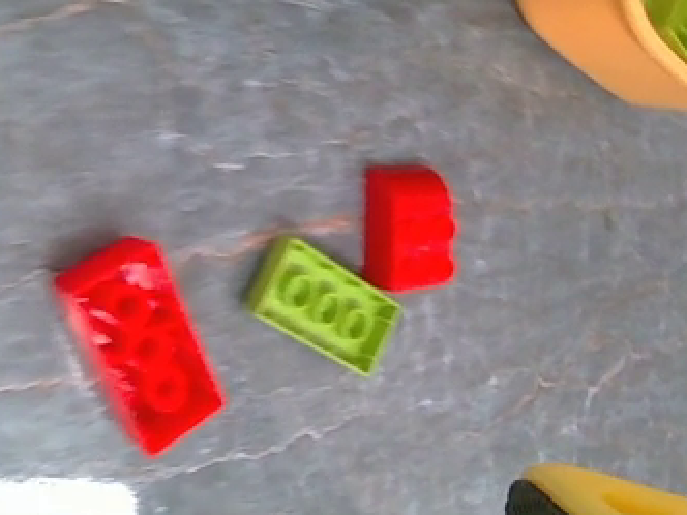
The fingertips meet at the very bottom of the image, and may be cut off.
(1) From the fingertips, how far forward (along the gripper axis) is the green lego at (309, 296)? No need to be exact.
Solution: 19 cm.
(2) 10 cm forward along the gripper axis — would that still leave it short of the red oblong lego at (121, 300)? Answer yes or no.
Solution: yes
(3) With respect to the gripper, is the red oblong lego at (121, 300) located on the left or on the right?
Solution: Pretty sure it's left.
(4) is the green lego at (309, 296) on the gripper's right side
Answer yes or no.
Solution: yes
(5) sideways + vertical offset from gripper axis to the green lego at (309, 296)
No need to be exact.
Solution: The alignment correction needed for the green lego at (309, 296) in the gripper frame is 3 cm right and 9 cm down.
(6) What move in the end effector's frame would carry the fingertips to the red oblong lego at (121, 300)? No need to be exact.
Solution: You'd move 4 cm left, 7 cm down and 14 cm forward.
